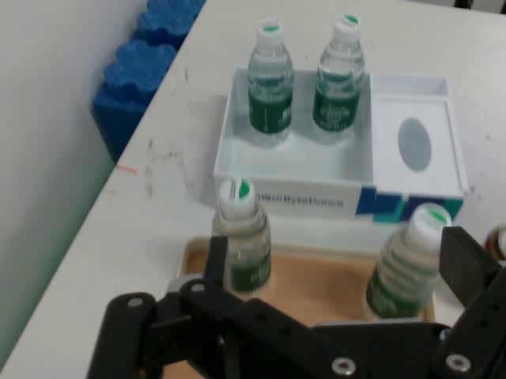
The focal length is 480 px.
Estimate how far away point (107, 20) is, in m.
0.87
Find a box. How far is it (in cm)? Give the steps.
Position in the image: (401, 162)
Edges: (219, 140), (461, 151)
Apparent span = sqrt((461 - 219)**2 + (151 - 140)**2) = 242 px
True span ~ 30.5 cm
Depth = focal length * true span / apparent span = 480 * 30.5 / 242 = 60.5 cm
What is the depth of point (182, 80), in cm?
78.1
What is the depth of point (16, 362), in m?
0.53
